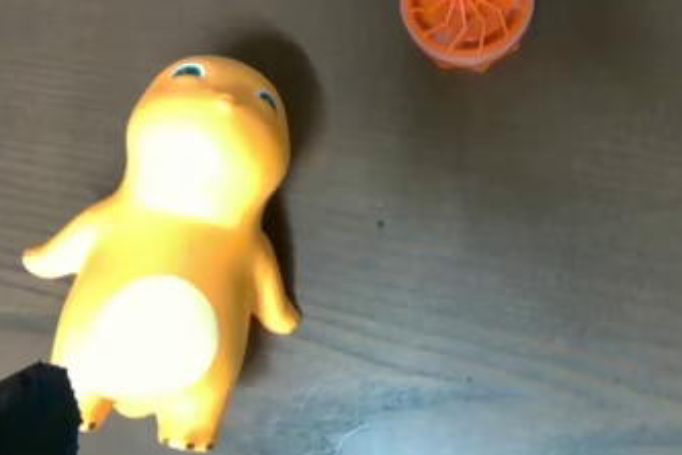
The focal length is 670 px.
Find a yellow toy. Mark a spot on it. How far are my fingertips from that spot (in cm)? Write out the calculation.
Where the fingertips would meet: pixel (373, 403), depth ≈ 9.5 cm
Yellow toy: pixel (166, 255), depth ≈ 22.7 cm
Forward = object depth - fingertip depth = 22.7 - 9.5 = 13.2 cm
Right of the fingertips ≈ -7.2 cm
Down from the fingertips ≈ -0.4 cm
Total distance = √(forward² + right² + down²) = √(13.2² + (-7.2)² + (-0.4)²) = 15.0 cm
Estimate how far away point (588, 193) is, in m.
0.265
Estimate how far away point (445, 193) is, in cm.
27.3
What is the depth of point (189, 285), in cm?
22.3
